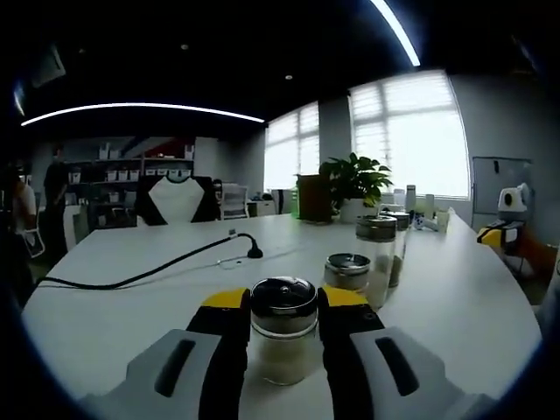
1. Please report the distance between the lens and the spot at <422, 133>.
About 1.77 m.
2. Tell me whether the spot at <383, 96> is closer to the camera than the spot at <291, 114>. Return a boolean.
true
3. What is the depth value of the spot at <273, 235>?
I'd say 0.64 m.
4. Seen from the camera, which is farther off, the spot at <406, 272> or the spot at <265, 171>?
The spot at <265, 171>.
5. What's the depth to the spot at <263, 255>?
I'd estimate 0.44 m.
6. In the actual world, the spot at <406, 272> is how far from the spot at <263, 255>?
Around 0.33 m, point to point.
